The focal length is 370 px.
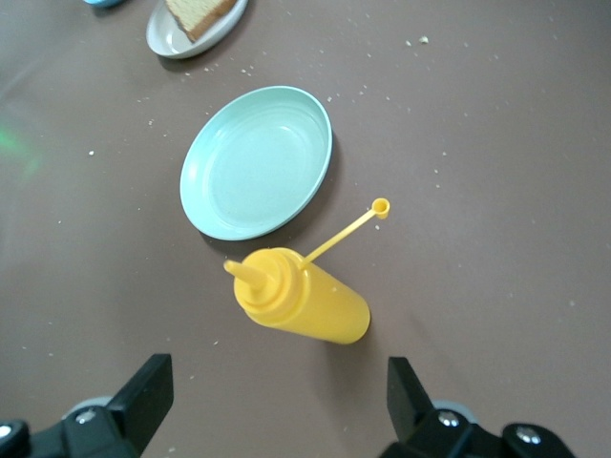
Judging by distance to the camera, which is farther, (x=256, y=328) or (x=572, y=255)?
(x=256, y=328)

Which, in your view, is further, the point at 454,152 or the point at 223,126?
the point at 223,126

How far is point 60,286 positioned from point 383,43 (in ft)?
1.762

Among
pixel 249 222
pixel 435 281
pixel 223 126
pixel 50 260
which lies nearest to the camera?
pixel 435 281

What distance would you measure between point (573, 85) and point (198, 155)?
0.402 meters

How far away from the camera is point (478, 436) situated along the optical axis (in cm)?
10.1

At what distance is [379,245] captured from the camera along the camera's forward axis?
0.346m

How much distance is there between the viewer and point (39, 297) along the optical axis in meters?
0.526

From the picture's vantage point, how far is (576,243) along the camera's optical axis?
281 mm

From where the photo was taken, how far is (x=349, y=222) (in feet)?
1.204

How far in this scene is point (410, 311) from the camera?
0.313 meters

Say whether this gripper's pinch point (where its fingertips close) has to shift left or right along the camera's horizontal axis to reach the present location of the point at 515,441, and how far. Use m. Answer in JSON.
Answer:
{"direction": "right", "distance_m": 0.064}

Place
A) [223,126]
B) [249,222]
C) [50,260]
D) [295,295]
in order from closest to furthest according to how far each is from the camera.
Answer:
[295,295] < [249,222] < [223,126] < [50,260]

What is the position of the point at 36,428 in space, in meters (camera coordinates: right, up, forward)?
(-0.324, -0.237, 0.437)

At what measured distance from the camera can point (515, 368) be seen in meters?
0.269

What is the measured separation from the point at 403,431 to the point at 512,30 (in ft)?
1.335

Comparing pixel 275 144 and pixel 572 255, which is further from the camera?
pixel 275 144

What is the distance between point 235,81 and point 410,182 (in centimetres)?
30.8

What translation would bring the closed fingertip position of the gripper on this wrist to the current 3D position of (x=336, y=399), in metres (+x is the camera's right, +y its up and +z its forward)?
(0.035, -0.084, 0.148)

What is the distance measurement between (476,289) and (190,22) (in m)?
0.576

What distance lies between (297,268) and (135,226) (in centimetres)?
36.7

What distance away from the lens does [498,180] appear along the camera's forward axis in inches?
12.70

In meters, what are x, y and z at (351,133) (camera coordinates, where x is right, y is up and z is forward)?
(0.048, 0.107, 0.405)

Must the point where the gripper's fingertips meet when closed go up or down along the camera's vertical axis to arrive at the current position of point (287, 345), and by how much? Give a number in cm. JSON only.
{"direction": "down", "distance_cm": 4.9}

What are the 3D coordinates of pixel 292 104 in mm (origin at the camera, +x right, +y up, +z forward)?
(-18, 149, 437)

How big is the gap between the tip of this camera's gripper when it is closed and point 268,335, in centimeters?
20.2

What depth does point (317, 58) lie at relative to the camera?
47.0 centimetres
